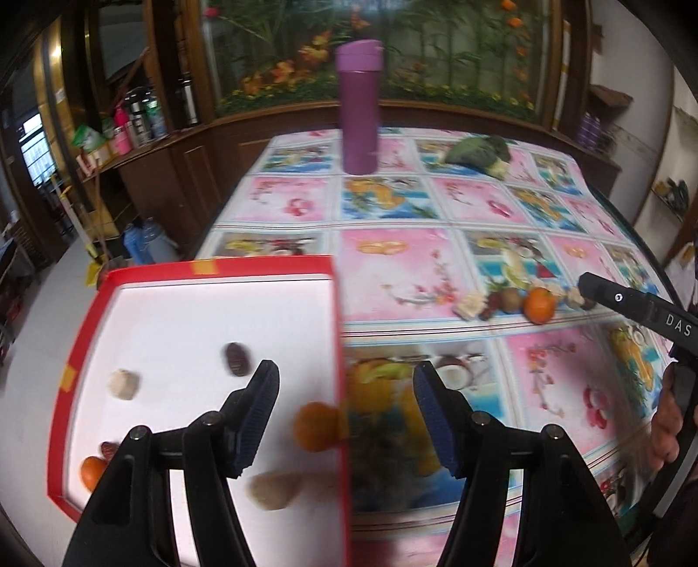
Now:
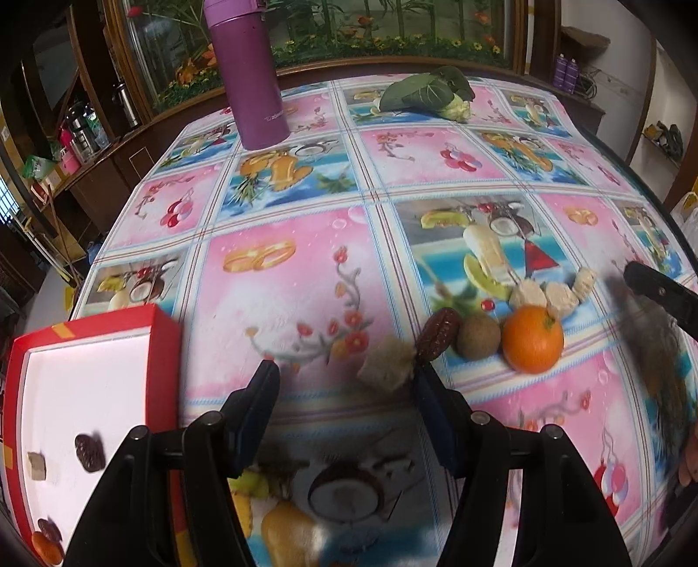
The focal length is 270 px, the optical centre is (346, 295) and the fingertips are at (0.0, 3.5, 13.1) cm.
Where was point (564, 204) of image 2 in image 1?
[565, 244]
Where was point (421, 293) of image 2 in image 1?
[480, 279]
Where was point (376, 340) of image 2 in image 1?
[460, 298]
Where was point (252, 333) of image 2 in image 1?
[386, 288]
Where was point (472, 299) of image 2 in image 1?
[507, 286]
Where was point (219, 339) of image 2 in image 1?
[364, 289]
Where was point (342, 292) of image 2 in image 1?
[438, 273]
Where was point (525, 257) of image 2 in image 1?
[537, 270]
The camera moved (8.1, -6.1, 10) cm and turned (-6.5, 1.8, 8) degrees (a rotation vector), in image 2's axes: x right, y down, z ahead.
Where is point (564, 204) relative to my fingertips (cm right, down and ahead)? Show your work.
Same point in image 1: (565, 244)
Lens distortion: too large to triangulate
Estimated depth ≈ 18.2 cm
Right of the camera ≈ 20.7 cm
Down from the camera ≈ -8.6 cm
From the fingertips = (right, down, depth) - fingertips = (20.7, -8.6, 18.2) - (0.0, 3.5, 13.1) = (20.7, -12.1, 5.1) cm
Between the fingers? no
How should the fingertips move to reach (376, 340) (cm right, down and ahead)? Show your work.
Same point in image 1: (460, 298)
Lens distortion: small
With the camera's turn undone = (460, 298) rotated by (6.5, -1.8, -8) degrees = (448, 252)
Disparity in y = 252 - 340 = -88 px
Pixels from centre = 252 - 295 = -43 px
Depth = (focal length · move down - pixels from centre · move ahead) / disparity = (270 · (-6.1) - (-43) · 10) / (-88) = (-1647 - (-430)) / (-88) = -1217 / (-88) = 13.8 cm
Right of the camera = (x - centre x) · depth / focal length = (376 - 346) · 13.8 / 270 = 1.5 cm
Down from the camera = (y - centre y) · depth / focal length = (340 - 295) · 13.8 / 270 = 2.3 cm
From the fingertips = (right, down, depth) - fingertips = (1.5, 2.3, 13.8) - (0.0, 3.5, 13.1) = (1.5, -1.2, 0.7) cm
Between the fingers? maybe
